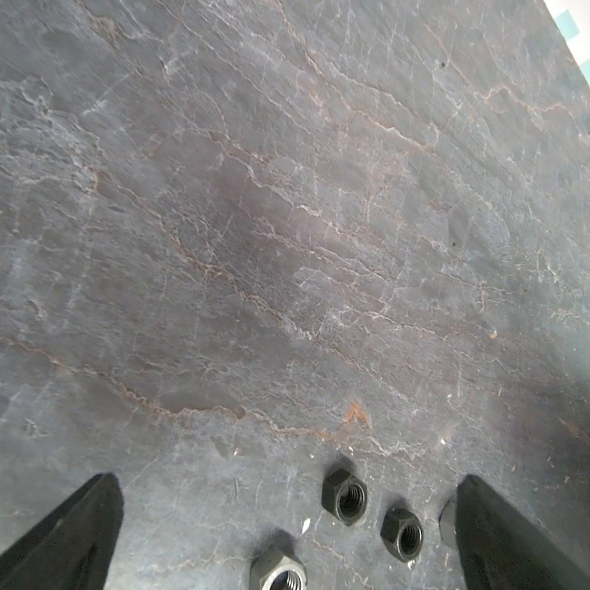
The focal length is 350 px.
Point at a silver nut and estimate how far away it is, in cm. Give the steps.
Position in the image: (276, 571)
Opposite edges: (250, 583), (306, 583)
Apparent size = 306 − 250 = 56 px
Physical size ≈ 2.6 cm
Depth = focal length × physical size ÷ apparent size = 350 × 2.6 ÷ 56 = 16.2 cm
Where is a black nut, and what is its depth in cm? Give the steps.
Position in the image: (345, 491)
Opposite edges: (324, 479), (364, 511)
Apparent size = √((364 − 324)² + (511 − 479)²) = 51 px
Physical size ≈ 2.6 cm
Depth = focal length × physical size ÷ apparent size = 350 × 2.6 ÷ 51 = 17.8 cm
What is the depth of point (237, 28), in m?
0.19
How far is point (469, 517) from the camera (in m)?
0.08
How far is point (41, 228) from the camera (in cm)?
13.7
